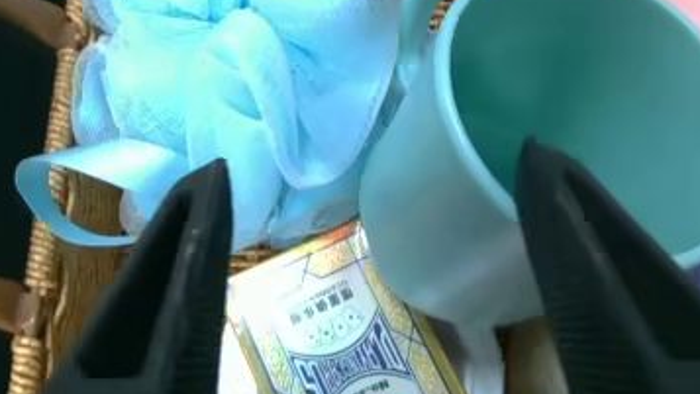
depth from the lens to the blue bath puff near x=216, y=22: 7.9 inches
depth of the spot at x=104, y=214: 9.8 inches
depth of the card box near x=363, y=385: 8.2 inches
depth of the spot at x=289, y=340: 8.4 inches
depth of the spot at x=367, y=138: 8.1 inches
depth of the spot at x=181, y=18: 7.9 inches
